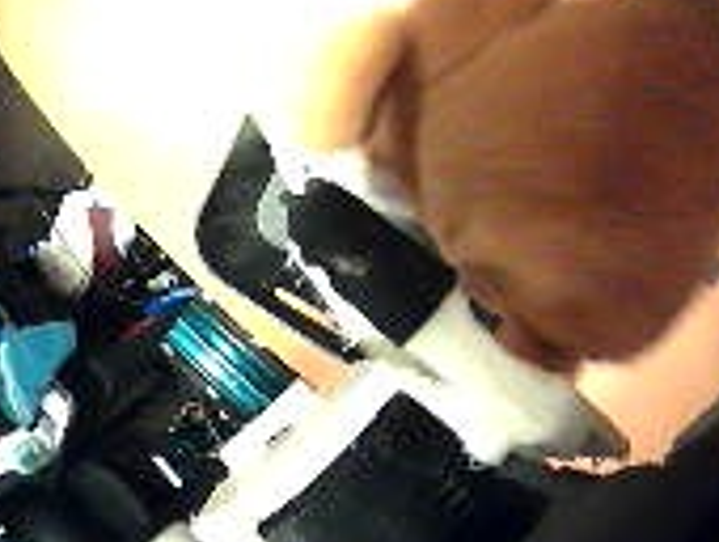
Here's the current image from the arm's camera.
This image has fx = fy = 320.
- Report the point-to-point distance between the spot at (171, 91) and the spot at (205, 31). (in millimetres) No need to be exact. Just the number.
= 108
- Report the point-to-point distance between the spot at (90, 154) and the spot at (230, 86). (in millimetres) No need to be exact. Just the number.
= 300
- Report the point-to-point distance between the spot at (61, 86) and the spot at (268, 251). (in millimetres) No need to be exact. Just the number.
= 546
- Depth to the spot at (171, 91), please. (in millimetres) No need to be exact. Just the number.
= 361
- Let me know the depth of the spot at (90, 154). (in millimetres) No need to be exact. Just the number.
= 390
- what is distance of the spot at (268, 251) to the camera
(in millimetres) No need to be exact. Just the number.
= 389
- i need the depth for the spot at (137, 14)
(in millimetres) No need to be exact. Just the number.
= 322
